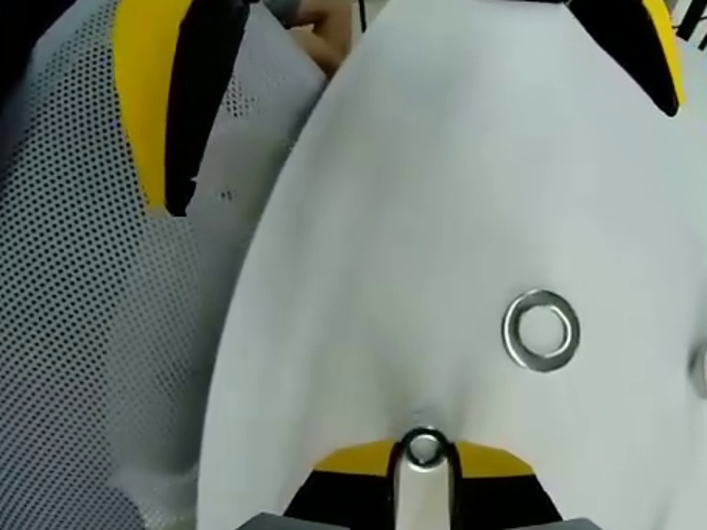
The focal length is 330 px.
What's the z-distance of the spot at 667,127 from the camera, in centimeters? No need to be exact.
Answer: The camera is 14 centimeters from the spot at 667,127.
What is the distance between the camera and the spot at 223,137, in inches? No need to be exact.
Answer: Depth: 6 inches.
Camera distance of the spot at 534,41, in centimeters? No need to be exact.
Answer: Its depth is about 19 centimeters.
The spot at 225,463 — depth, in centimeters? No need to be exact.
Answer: The depth is 13 centimeters.
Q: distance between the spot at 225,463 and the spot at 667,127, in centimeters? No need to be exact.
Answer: Close to 34 centimeters.
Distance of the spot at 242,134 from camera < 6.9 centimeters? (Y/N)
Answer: N
